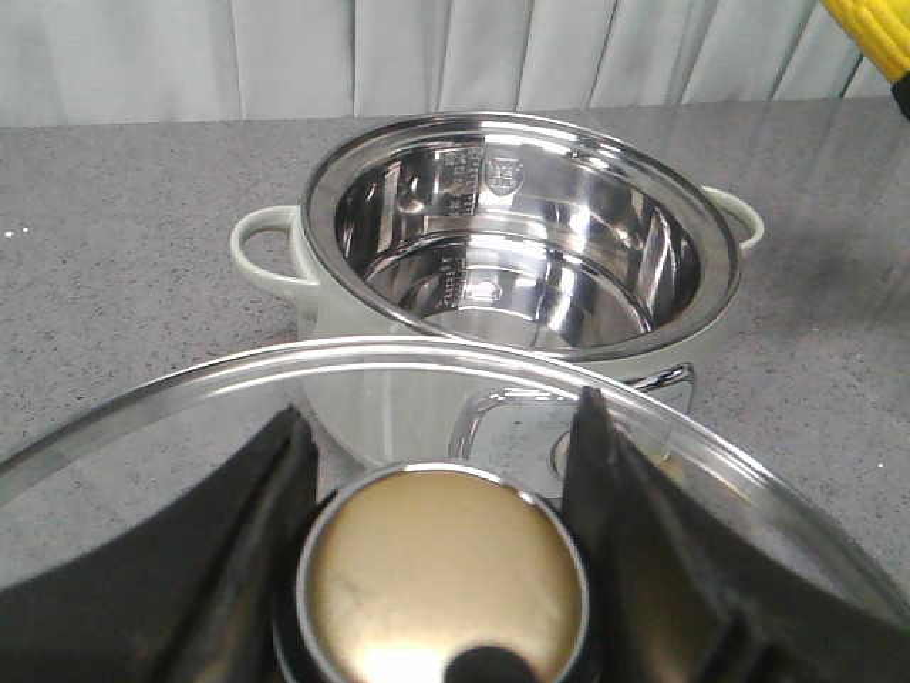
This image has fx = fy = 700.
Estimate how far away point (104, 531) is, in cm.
34.5
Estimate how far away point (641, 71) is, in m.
0.830
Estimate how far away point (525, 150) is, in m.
0.467
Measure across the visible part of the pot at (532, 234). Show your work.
Real size ~ 22.2 cm
Edges: (300, 205), (736, 287)
Apparent size = sqrt((736 - 300)**2 + (287 - 205)**2) = 444 px
